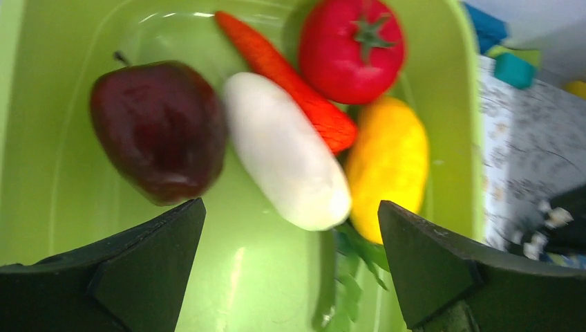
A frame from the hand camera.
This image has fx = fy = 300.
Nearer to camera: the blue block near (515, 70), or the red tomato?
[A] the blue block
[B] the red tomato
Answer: B
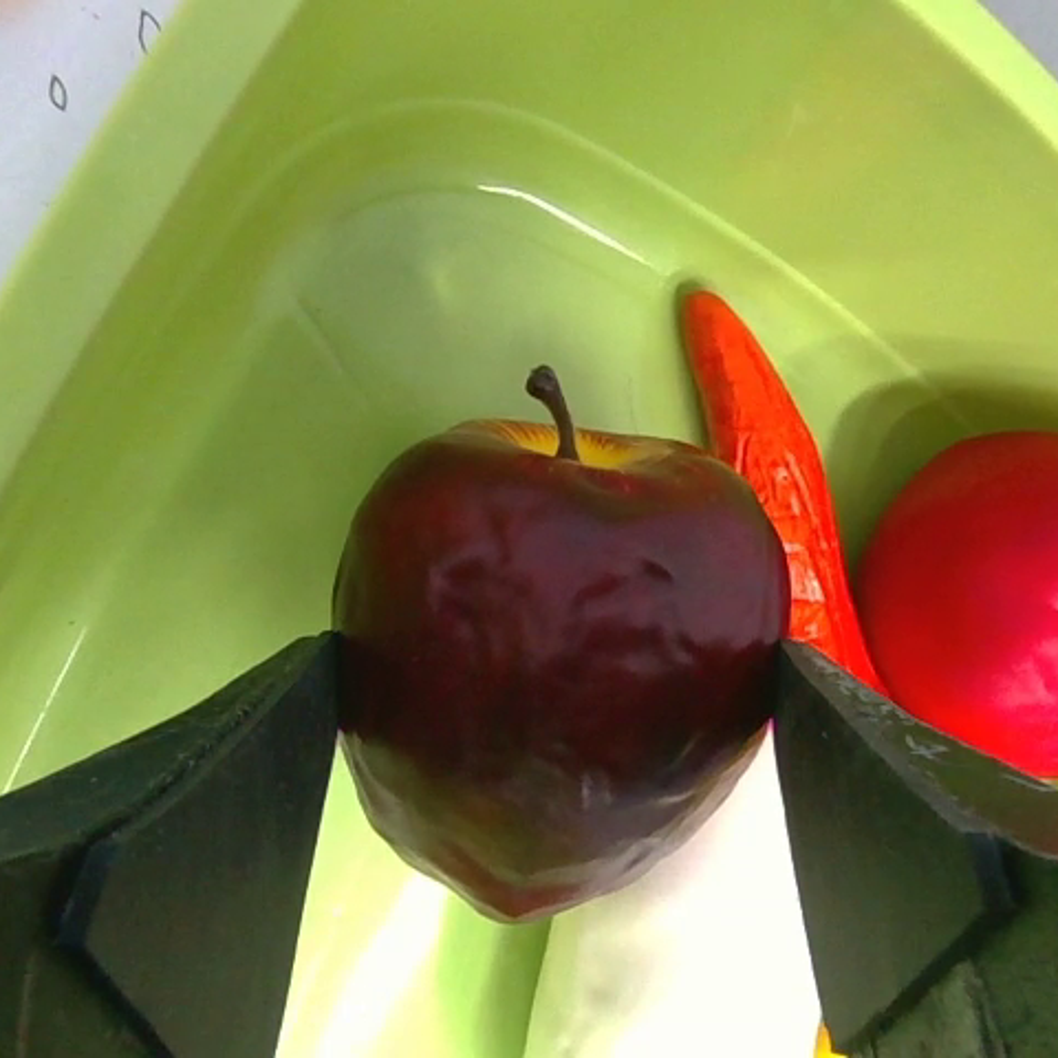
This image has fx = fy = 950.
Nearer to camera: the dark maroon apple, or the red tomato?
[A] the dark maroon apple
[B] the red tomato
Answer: A
